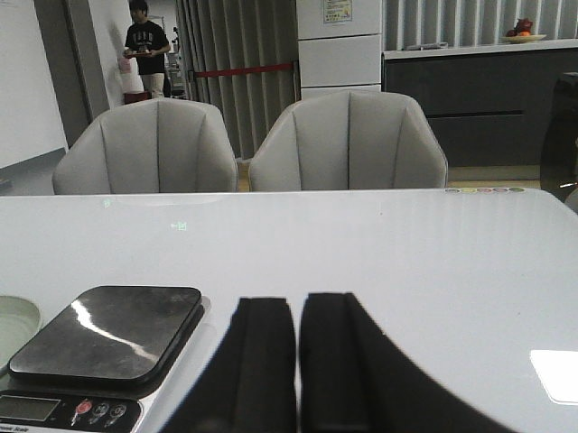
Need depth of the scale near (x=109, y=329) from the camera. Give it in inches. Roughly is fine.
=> about 16 in
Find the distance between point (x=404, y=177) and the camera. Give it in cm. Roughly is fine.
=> about 108 cm
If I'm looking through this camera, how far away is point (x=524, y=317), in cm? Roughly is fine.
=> about 45 cm
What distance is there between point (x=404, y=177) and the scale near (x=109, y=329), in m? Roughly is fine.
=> about 0.82 m
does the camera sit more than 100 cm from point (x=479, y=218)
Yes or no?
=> no
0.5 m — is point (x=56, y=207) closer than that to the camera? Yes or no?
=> no
